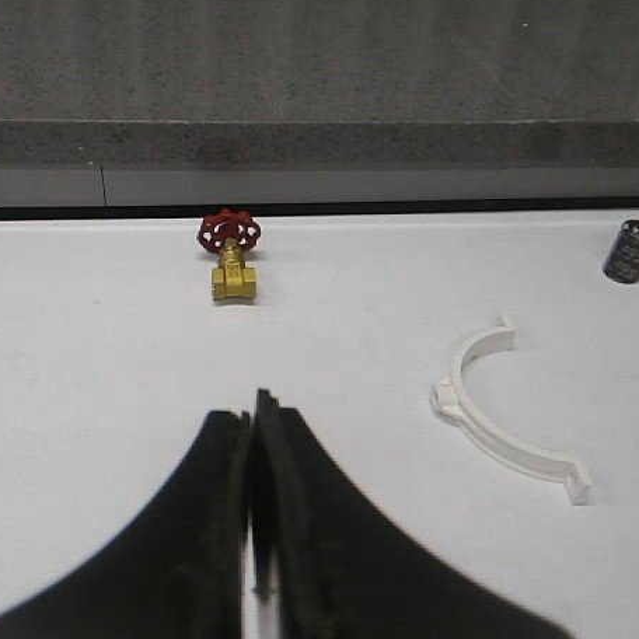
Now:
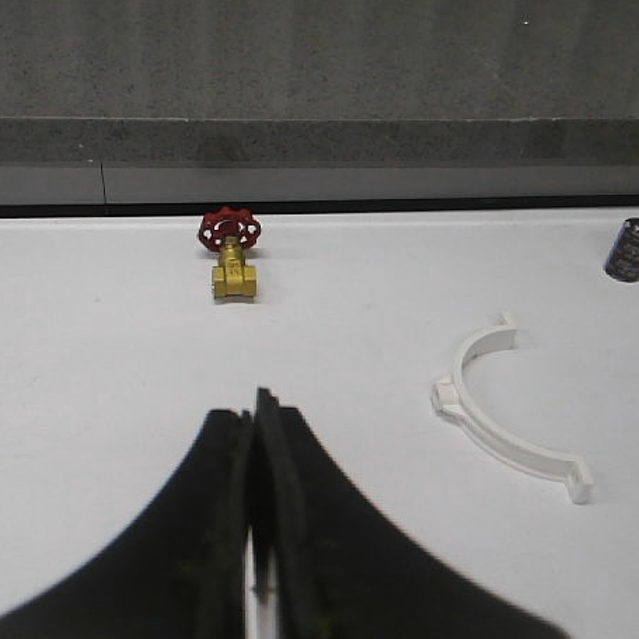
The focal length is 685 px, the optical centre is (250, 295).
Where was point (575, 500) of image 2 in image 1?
[573, 501]
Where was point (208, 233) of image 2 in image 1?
[207, 235]
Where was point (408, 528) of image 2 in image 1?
[407, 530]
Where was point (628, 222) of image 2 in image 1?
[627, 223]
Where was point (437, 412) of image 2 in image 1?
[436, 413]
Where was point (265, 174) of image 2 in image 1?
[265, 176]
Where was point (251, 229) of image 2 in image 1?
[251, 231]
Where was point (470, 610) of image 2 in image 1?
on the gripper
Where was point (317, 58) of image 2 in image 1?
[316, 60]
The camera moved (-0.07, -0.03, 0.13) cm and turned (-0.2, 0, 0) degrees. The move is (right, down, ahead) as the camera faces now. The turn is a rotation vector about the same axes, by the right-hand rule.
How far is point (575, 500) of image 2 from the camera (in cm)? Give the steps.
In image 1: (573, 501)
Lens distortion: small
Corrected for the turn = (573, 501) rotated by (0.2, 0, 0) degrees = (573, 498)
Disparity in x = 573 - 575 = -2 px, too small to triangulate
Depth by eye ~ 40.6 cm
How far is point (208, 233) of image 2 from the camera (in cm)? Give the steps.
In image 1: (207, 235)
Lens distortion: small
Corrected for the turn = (207, 235) rotated by (0.2, 0, 0) degrees = (207, 233)
Disparity in x = 207 - 208 = -1 px, too small to triangulate
Depth by eye ~ 57.4 cm
